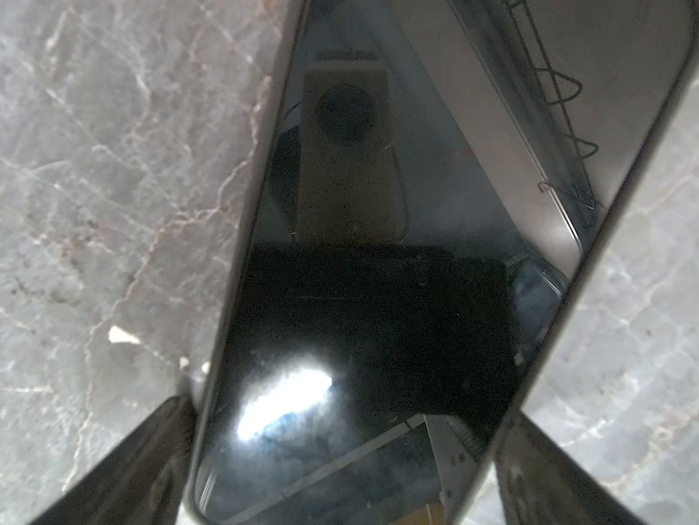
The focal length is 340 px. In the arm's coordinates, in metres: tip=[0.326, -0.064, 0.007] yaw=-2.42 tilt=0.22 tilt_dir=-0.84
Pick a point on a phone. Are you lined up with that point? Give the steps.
Phone: at (438, 235)
Where the gripper would land: (345, 414)
Error right in the picture ≈ 0.022 m
Error up in the picture ≈ 0.048 m
Picture right, in the arm's axes = (cos(yaw), sin(yaw)) = (cos(-2.42), sin(-2.42)) = (-0.751, -0.661)
Picture up, in the arm's axes = (-sin(yaw), cos(yaw)) = (0.661, -0.751)
Move = error right * picture right + error up * picture up = 0.022 * (-0.751, -0.661) + 0.048 * (0.661, -0.751) = (0.015, -0.051) m
Target = tip + move = (0.326, -0.064) + (0.015, -0.051) = (0.341, -0.115) m
Length of the move = sqrt(0.015^2 + (-0.051)^2) = 0.053 m
Lined up (within 0.02 m)? 0.053 >= 0.02, so no
